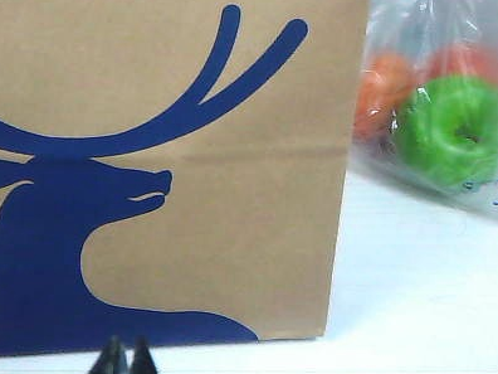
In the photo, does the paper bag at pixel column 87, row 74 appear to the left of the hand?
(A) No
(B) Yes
B

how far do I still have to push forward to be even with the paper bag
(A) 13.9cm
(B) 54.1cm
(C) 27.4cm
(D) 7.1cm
A

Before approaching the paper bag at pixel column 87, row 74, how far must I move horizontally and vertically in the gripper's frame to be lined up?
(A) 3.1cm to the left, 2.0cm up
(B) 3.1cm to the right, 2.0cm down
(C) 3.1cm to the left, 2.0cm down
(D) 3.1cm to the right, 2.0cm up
C

